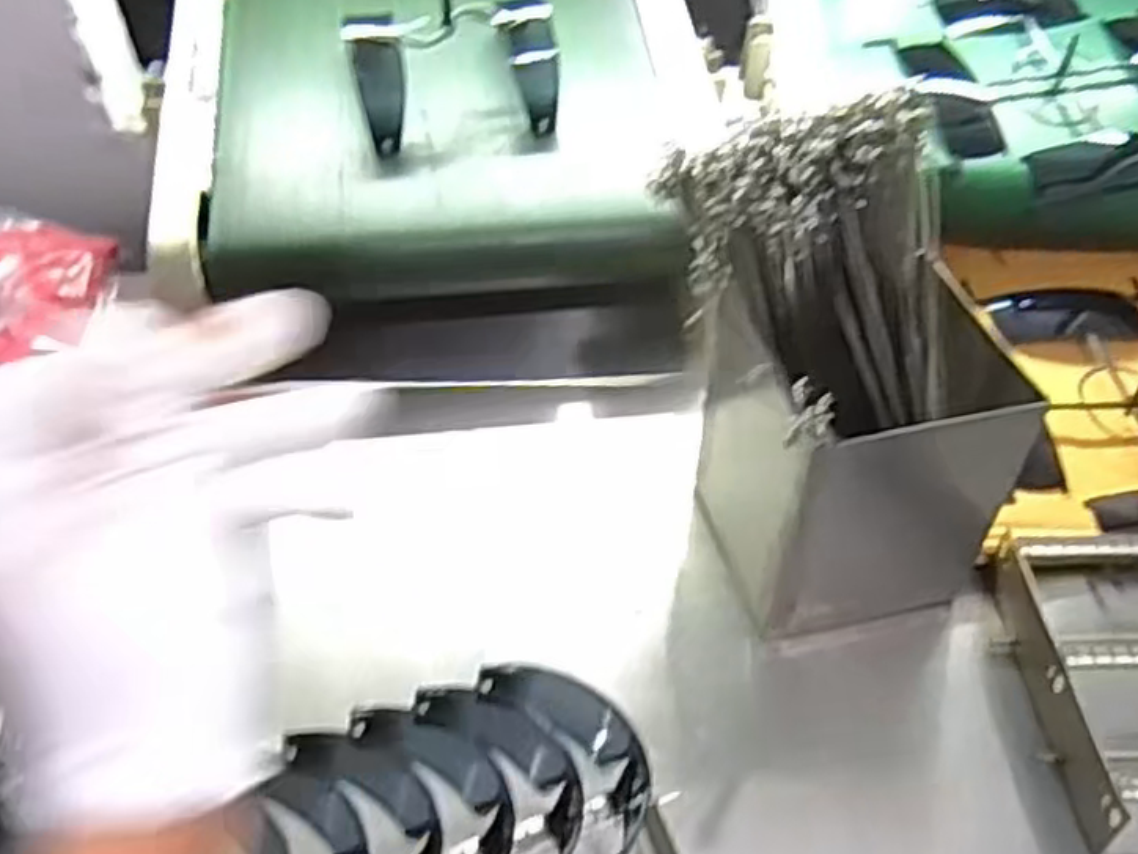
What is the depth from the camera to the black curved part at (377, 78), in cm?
87.9
